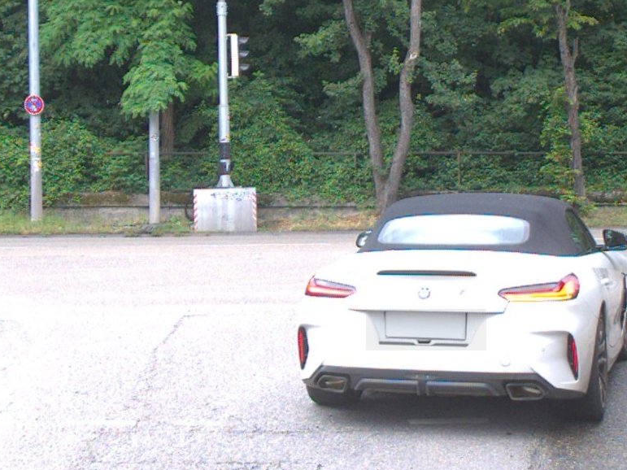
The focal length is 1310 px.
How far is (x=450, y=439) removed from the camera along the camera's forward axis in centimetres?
760

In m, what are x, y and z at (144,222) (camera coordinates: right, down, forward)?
(-3.98, -0.28, 30.84)

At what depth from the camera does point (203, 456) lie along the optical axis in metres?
7.25

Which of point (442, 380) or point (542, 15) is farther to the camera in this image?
point (542, 15)

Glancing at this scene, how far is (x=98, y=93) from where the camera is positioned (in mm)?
33564

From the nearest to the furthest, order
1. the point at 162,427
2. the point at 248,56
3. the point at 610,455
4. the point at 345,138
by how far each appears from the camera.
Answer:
the point at 610,455
the point at 162,427
the point at 248,56
the point at 345,138

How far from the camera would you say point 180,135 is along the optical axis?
3301 centimetres

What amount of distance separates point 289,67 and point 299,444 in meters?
27.5

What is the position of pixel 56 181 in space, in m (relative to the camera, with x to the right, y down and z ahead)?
(-6.13, -1.21, 31.30)

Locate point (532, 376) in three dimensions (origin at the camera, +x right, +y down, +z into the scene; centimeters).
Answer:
(119, 73, 721)

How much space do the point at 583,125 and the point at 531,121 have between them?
1515 millimetres

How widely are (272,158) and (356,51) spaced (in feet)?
14.5

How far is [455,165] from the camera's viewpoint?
32.0 metres

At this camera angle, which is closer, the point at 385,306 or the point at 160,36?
the point at 385,306

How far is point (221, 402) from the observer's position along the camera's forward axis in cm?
878

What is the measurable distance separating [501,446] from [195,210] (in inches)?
956

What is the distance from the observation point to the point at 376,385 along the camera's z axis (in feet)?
24.2

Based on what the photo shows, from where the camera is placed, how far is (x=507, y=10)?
1218 inches

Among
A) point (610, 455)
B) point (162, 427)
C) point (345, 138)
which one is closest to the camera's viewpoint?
point (610, 455)

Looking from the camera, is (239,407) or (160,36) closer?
(239,407)

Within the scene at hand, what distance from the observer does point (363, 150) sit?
3192 centimetres

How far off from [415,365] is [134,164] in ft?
81.9

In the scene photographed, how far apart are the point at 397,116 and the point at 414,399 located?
2508 cm
